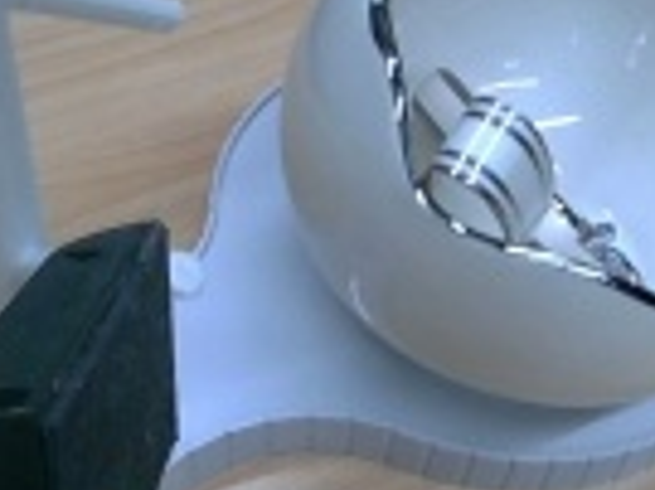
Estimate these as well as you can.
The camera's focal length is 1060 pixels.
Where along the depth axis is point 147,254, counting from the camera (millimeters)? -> 95 mm.
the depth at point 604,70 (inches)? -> 11.5 in.
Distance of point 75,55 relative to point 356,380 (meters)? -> 0.167 m.
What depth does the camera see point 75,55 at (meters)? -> 0.364 m.
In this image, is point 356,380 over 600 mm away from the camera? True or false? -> False.
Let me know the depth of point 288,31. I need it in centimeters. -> 38.5 cm.
